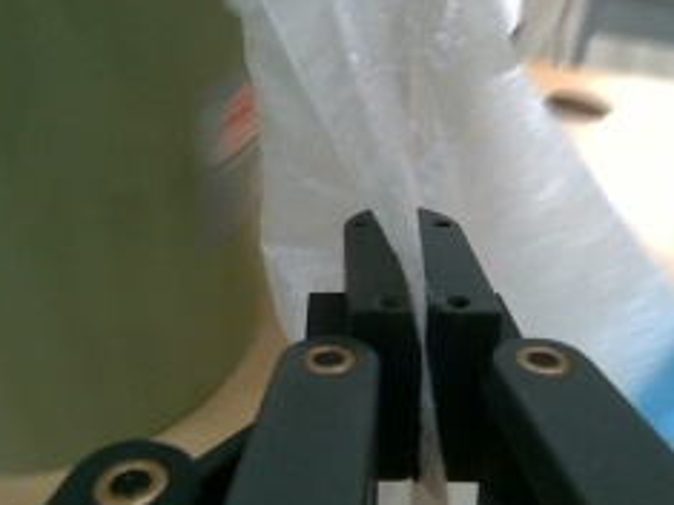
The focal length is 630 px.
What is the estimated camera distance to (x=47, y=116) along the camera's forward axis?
136mm

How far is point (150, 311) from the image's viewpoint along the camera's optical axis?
0.189m

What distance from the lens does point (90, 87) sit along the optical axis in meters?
0.138

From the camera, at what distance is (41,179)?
14.4cm

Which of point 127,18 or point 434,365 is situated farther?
point 127,18

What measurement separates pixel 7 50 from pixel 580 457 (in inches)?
4.95

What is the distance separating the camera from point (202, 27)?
0.151 metres

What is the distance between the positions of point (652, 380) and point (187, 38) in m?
0.202

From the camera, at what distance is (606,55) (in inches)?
91.63

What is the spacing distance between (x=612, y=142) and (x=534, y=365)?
38.8 centimetres

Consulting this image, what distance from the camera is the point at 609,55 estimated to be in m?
2.329

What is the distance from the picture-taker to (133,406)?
0.208m

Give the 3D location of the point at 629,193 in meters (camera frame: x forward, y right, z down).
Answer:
(0.362, 0.172, -0.035)

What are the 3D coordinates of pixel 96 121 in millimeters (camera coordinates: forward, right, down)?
(143, -56, -30)

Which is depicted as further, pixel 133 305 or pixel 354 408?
pixel 133 305

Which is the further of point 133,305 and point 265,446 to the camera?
point 133,305

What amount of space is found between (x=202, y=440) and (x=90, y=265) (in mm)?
85

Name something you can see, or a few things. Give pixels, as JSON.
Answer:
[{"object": "film", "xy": [382, 64]}]
